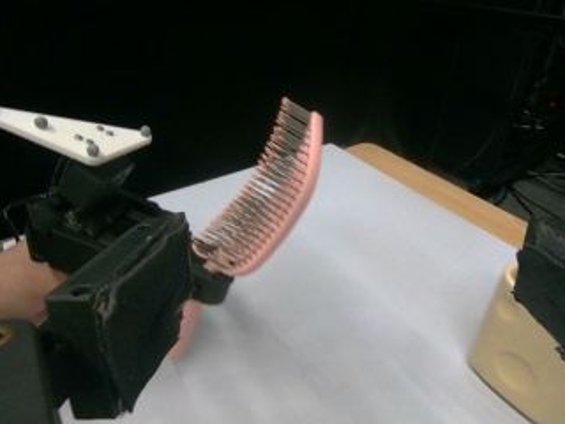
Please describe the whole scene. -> A pink hairbrush is held up over a table covered with a white sheet, next to black gripper parts and part of a person's hand on the left. A pale yellow object with round dents is partly visible at the right edge. The background is mostly dark, with some cables on the right.
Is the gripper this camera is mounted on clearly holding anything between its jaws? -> No, its jaws look open, with nothing clearly held between them.
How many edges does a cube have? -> A cube has twelve edges.
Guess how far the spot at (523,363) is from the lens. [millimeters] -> 263 mm.
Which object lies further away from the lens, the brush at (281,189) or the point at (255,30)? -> The point at (255,30).
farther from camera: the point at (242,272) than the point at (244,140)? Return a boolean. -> False
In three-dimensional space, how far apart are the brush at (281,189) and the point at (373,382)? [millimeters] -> 197 mm.
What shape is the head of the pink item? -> Long and gently curved
